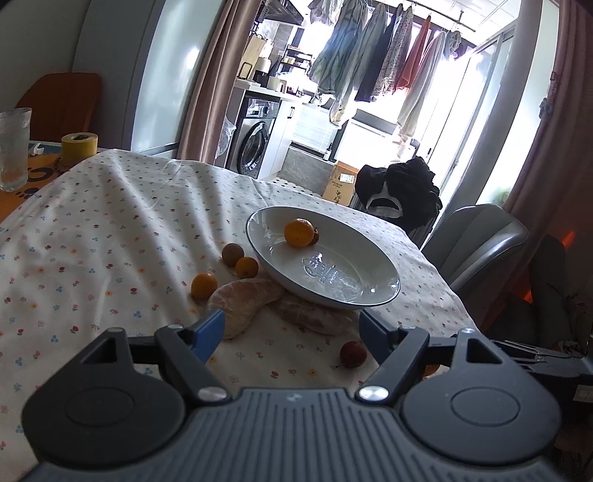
Which object lies further away from the lens, the spot at pixel 507,201 or the spot at pixel 467,42?
Answer: The spot at pixel 467,42.
Camera distance of the spot at pixel 284,141?
Answer: 253.5 centimeters.
Tell me the distance from the viewpoint to the spot at pixel 500,286.
Answer: 102.6 centimeters.
Report the depth value at the spot at pixel 294,21.
Answer: 175.0 centimeters.
